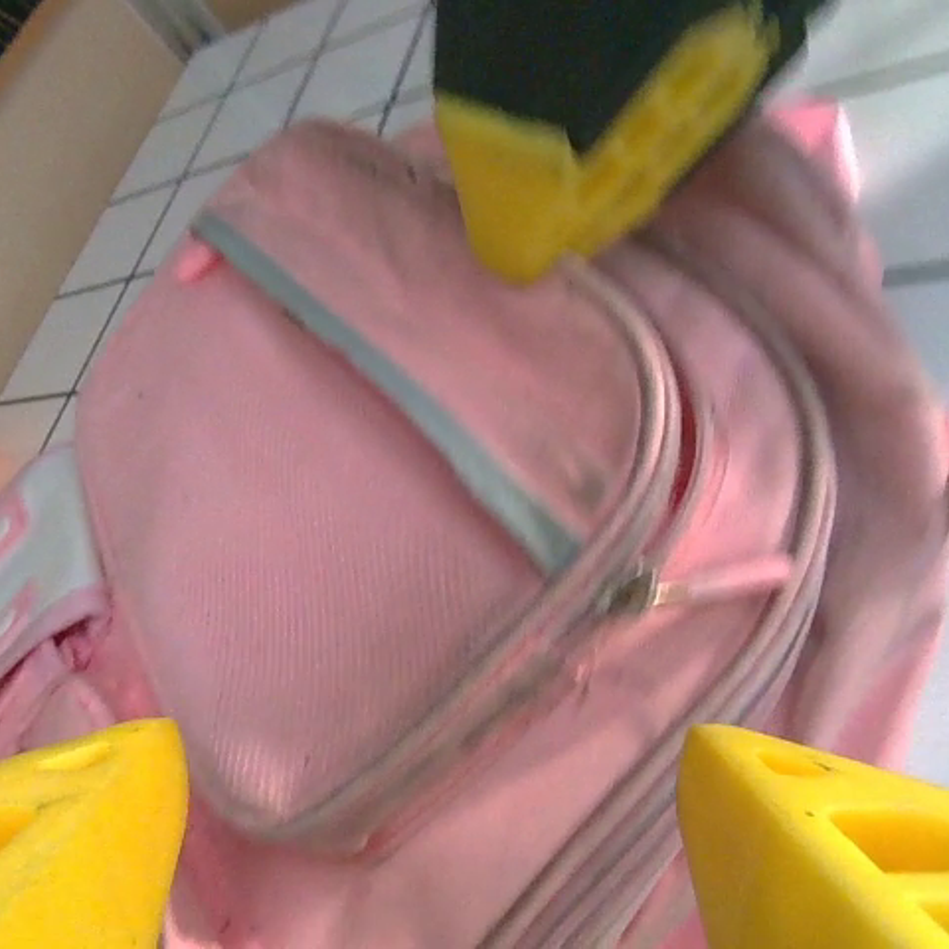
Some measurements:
I need the approach-axis distance from the fingertips to the grey trim strip at [416, 404]. 95 mm
How far left or right should I steer the arm to line up with the grey trim strip at [416, 404]? 3 mm left
For the gripper to line up with the grey trim strip at [416, 404], what vertical move in the end effector's frame is needed? 10 mm up
